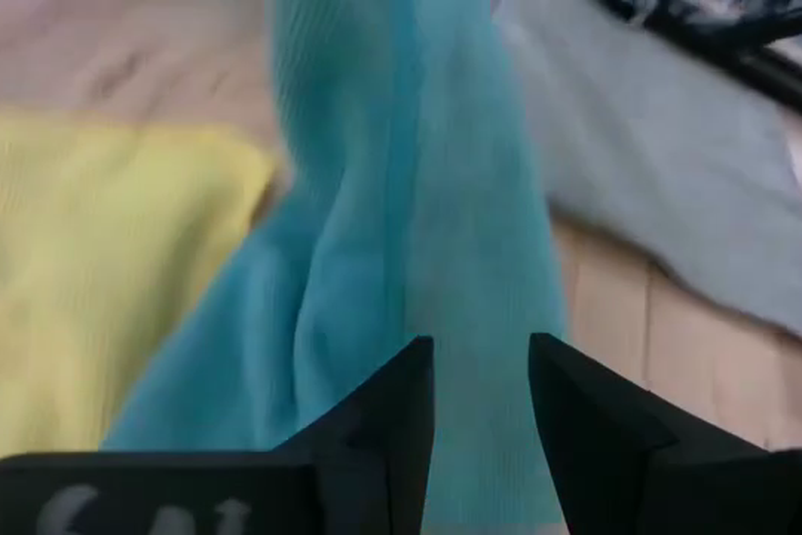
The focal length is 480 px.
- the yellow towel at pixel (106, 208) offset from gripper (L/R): Left: 14.7 cm.
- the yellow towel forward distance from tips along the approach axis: 9.7 cm.
